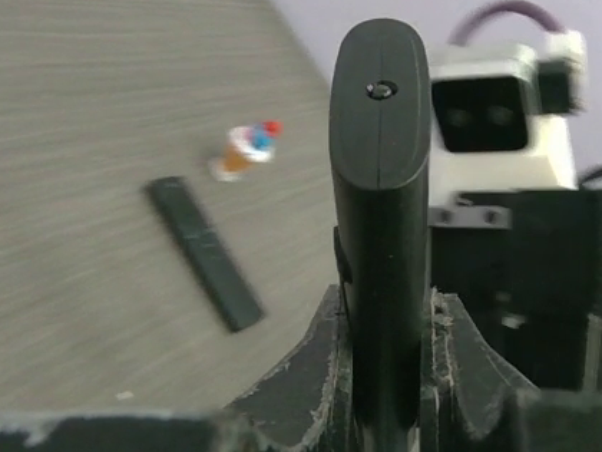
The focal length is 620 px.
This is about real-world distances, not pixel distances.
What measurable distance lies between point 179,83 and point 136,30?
0.069m

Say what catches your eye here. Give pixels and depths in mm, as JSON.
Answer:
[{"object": "remote", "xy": [380, 168], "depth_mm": 80}]

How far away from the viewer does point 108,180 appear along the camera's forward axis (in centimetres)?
54.7

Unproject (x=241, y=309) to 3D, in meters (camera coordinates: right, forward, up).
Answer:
(-0.048, 0.547, -0.071)

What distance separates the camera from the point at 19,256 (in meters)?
0.463

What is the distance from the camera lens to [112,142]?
1.879ft

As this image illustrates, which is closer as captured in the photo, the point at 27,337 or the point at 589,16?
the point at 27,337

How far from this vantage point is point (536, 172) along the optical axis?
0.836 feet

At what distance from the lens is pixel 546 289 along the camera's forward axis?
0.230 metres

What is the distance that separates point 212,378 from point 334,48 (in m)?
0.561

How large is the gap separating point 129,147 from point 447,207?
0.393 m

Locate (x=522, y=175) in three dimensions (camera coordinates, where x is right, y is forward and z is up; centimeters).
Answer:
(9.6, 25.7, 2.2)

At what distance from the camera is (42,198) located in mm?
498

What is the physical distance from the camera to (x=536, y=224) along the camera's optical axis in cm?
23.4

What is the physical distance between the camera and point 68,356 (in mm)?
444

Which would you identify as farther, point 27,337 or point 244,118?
point 244,118

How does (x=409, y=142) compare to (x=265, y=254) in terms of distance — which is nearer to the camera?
(x=409, y=142)

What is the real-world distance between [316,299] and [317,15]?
477 millimetres
